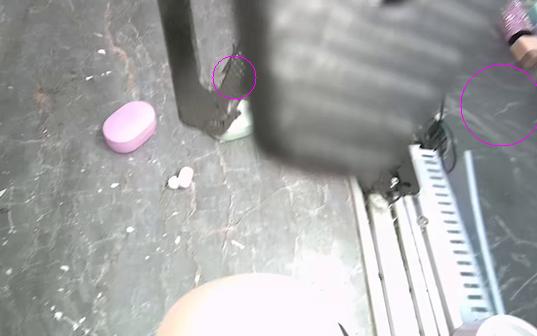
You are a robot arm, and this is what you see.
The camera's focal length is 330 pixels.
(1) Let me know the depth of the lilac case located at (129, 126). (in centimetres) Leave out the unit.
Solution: 34.8
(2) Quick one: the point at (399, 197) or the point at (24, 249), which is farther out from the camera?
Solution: point at (399, 197)
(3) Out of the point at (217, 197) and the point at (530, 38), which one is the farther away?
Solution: point at (530, 38)
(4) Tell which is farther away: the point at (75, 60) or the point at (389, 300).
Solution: point at (75, 60)
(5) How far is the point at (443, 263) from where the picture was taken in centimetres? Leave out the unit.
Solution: 36.3
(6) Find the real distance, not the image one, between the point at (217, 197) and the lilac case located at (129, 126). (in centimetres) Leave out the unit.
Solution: 11.9
